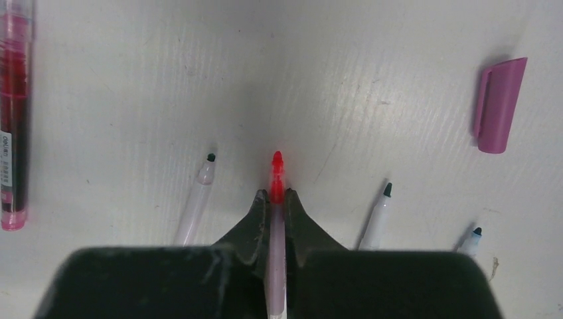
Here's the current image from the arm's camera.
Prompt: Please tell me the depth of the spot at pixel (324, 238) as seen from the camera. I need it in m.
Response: 0.085 m

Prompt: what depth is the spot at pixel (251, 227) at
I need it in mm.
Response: 94 mm

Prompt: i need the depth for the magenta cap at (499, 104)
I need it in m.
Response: 0.125 m

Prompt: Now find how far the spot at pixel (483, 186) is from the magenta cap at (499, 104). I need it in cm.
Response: 4.6 cm

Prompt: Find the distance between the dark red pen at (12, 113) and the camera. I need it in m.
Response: 0.132 m

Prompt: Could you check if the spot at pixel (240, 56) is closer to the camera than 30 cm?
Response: yes

